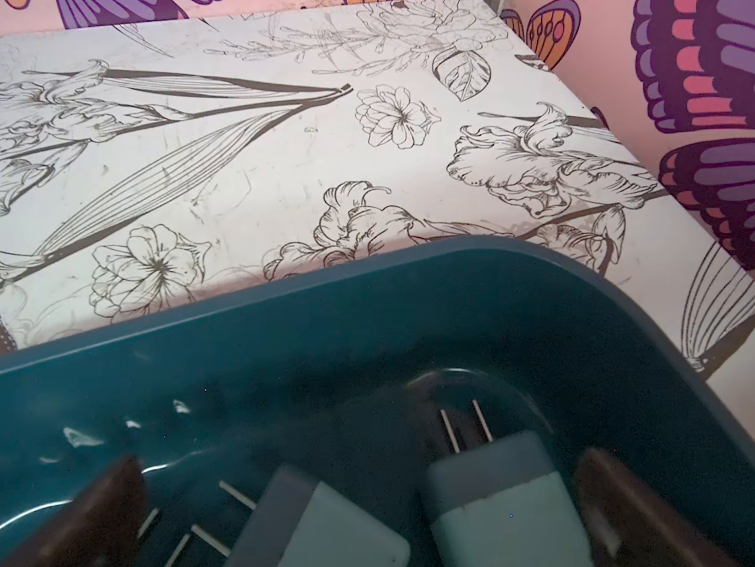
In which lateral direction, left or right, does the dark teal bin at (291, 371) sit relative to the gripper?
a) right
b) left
b
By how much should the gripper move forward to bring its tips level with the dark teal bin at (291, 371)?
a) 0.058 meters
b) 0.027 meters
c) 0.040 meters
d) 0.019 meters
a
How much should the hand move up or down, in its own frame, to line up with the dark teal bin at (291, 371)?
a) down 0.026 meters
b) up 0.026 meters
a
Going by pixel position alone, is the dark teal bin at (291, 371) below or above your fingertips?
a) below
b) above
b
